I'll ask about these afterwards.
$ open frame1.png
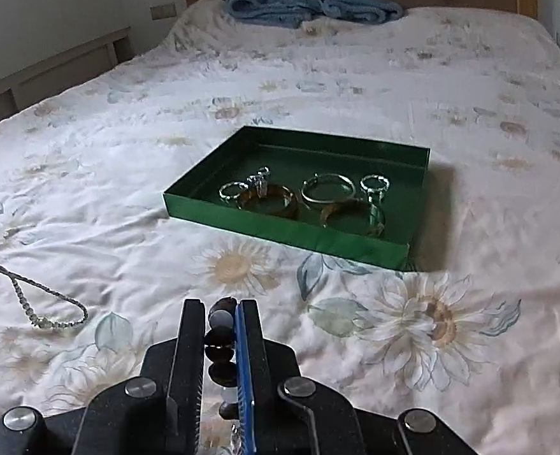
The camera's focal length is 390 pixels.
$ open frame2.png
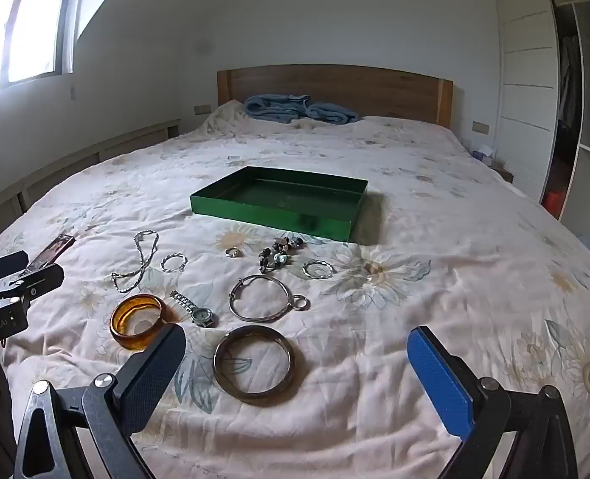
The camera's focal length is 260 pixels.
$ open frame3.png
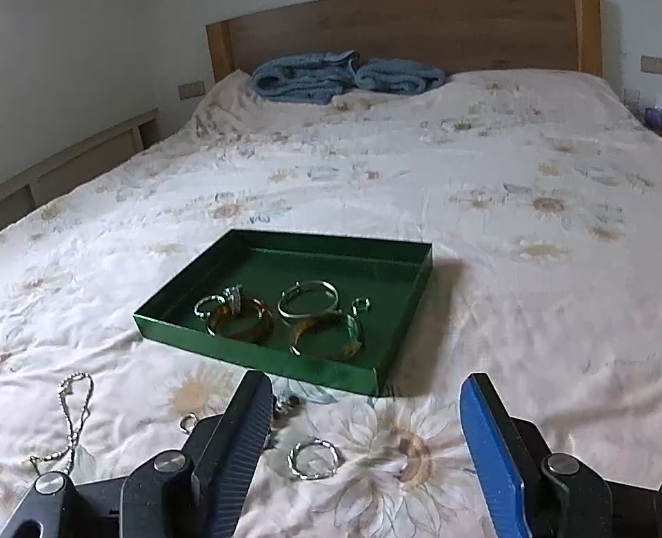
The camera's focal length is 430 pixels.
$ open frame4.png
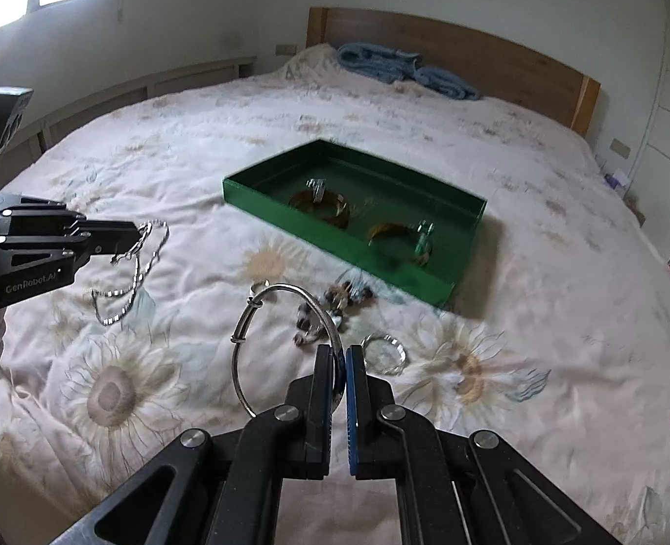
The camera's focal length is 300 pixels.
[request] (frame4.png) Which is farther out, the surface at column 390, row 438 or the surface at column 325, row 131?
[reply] the surface at column 325, row 131
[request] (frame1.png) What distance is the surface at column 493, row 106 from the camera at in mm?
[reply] about 712 mm
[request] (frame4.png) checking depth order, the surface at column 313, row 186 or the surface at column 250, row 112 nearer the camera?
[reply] the surface at column 313, row 186
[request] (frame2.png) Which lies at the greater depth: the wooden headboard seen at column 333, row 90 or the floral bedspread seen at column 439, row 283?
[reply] the wooden headboard
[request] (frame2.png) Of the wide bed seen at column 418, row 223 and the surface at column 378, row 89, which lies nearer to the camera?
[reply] the wide bed seen at column 418, row 223
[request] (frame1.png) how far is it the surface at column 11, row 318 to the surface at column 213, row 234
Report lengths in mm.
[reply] about 257 mm
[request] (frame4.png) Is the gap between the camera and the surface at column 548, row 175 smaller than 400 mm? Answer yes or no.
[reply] no
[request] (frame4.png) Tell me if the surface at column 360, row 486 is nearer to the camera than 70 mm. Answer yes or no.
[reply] no
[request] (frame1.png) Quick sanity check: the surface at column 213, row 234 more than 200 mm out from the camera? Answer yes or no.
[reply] yes
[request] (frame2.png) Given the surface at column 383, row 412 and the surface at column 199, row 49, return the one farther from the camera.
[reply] the surface at column 199, row 49
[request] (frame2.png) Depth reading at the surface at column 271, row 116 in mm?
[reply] about 1565 mm
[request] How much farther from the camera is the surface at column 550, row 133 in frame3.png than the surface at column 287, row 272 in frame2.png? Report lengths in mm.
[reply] 648 mm
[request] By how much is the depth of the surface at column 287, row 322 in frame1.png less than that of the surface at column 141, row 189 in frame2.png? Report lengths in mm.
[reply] 288 mm
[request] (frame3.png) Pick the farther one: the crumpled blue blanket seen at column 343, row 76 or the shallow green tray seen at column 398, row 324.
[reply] the crumpled blue blanket
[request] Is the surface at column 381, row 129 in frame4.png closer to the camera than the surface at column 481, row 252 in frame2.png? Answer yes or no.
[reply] no
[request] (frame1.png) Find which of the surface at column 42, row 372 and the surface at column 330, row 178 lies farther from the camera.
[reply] the surface at column 330, row 178
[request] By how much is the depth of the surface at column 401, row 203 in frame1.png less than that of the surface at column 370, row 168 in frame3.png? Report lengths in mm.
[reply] 402 mm
